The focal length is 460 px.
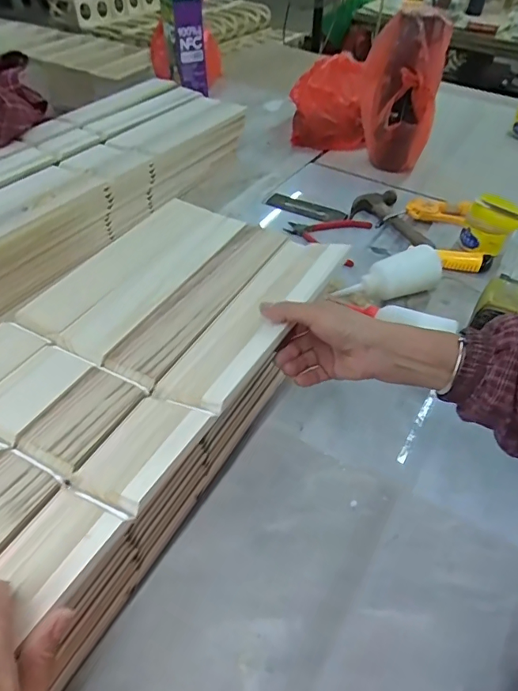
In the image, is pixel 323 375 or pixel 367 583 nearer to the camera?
pixel 367 583

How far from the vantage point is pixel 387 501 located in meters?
0.44

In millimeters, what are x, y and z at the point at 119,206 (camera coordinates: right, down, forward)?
(-220, -218, 747)

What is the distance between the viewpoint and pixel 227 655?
0.35 m

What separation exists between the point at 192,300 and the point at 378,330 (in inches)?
7.73

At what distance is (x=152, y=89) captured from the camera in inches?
41.49

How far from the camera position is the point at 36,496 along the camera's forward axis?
13.30 inches

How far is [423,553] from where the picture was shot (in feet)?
1.33

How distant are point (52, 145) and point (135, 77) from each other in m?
0.76

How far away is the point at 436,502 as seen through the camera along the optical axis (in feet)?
1.47

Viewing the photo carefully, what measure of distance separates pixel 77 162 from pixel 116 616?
660mm

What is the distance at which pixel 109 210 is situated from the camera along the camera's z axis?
2.421 feet

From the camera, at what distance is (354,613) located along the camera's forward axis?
1.218 ft

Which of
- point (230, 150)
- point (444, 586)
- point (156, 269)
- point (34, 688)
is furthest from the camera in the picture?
point (230, 150)

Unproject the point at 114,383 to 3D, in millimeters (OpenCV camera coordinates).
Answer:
(-128, 35, 412)

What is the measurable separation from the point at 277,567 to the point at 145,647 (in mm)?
121

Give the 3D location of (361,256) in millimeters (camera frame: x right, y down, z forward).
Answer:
(168, -145, 750)

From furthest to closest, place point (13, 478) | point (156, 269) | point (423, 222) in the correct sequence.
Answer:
point (423, 222)
point (156, 269)
point (13, 478)

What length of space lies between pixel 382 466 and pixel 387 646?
6.56 inches

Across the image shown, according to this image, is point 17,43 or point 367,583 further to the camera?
point 17,43

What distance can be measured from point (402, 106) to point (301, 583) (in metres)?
0.81

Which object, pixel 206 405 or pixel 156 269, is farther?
pixel 156 269

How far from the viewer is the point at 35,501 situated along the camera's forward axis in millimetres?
335
